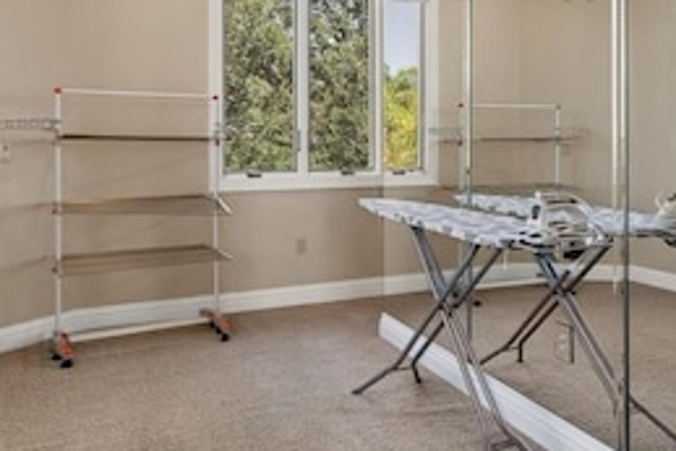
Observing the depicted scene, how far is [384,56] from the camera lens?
13.7 ft

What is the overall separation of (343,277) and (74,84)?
2.11 metres

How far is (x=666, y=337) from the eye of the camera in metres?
2.24

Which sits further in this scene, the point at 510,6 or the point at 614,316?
the point at 510,6

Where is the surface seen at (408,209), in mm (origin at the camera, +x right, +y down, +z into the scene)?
(324, -86, 2757)

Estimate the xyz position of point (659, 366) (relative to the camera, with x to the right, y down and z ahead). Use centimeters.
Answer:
(114, 49, 219)

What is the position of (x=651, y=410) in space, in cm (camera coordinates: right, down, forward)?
(109, 63, 216)

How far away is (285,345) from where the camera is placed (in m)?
3.57

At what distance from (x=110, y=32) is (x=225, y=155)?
3.30ft

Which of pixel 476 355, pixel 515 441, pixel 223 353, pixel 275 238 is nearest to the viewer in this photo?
pixel 515 441

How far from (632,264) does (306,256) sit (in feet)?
8.27

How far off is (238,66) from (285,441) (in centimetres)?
251

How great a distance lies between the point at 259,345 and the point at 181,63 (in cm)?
179

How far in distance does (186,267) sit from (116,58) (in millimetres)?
1346

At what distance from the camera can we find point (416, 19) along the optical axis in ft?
12.7

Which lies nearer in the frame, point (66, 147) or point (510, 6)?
point (510, 6)

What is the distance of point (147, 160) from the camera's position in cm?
391

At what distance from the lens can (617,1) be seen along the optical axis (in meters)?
2.23

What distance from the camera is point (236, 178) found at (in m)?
4.16

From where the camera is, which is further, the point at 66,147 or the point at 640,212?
the point at 66,147

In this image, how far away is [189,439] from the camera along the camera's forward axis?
99.4 inches

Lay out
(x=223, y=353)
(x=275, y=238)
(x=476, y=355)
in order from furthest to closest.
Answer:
1. (x=275, y=238)
2. (x=223, y=353)
3. (x=476, y=355)

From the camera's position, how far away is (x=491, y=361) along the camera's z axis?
2.86 m
